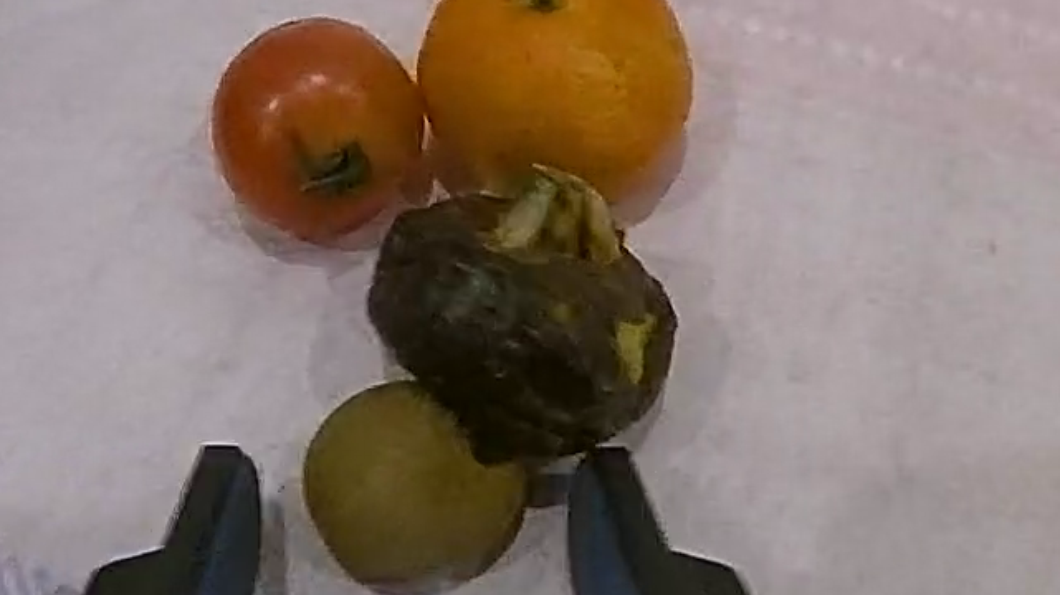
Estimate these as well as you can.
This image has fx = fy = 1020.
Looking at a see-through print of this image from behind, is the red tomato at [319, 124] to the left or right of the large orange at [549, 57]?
right
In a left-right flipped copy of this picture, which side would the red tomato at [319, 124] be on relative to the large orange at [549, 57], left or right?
right
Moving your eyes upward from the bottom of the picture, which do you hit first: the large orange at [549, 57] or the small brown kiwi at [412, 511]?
the small brown kiwi
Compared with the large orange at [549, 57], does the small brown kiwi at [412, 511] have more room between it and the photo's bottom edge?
no
